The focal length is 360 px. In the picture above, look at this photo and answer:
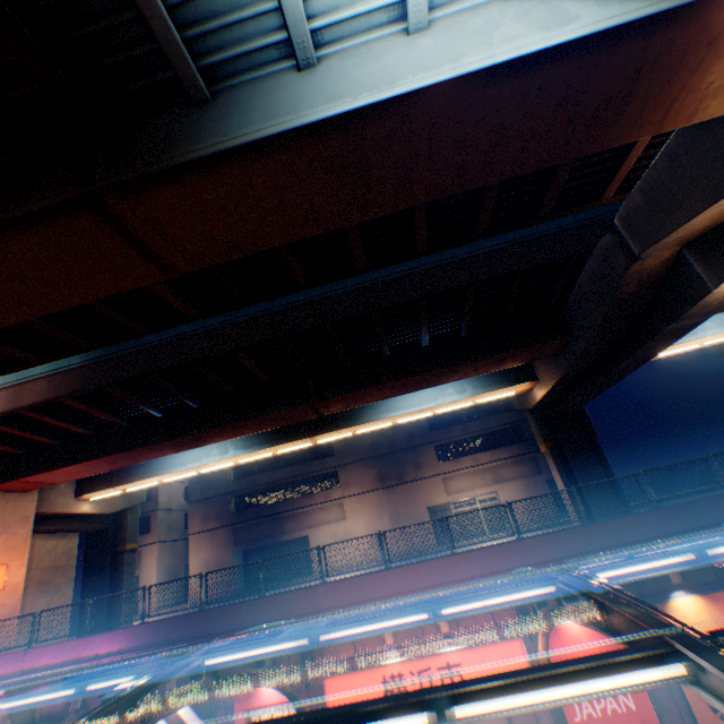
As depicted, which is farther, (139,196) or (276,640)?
(276,640)

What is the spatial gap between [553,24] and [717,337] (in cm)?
2243

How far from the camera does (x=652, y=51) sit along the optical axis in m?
5.26

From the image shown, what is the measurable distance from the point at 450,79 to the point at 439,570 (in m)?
14.0

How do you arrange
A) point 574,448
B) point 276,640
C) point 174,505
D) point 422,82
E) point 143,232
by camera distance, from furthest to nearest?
point 174,505 > point 574,448 > point 276,640 > point 143,232 > point 422,82

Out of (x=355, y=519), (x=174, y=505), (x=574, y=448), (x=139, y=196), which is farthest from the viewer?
(x=174, y=505)

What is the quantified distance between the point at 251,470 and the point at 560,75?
39.0m

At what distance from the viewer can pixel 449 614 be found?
269 inches

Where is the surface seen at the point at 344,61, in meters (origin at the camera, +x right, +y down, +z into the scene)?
(-0.27, -4.62, 5.57)

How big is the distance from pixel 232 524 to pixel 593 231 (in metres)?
36.7

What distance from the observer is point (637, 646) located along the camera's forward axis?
3537 mm

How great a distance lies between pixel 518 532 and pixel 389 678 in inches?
258

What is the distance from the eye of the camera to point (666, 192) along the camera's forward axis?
8805 millimetres

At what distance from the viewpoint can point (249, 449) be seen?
20.9m

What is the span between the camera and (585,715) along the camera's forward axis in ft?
35.6

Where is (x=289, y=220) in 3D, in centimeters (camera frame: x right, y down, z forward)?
(-133, -259, 661)

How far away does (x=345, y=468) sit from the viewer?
35.3 meters

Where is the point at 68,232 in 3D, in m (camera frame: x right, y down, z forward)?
(-4.79, -2.11, 5.91)

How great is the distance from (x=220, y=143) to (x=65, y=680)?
35.4 ft

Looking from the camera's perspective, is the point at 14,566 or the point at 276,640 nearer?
the point at 276,640

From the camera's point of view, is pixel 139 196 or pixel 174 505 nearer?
pixel 139 196

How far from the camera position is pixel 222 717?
489 inches

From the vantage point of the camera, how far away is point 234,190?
5.86 metres
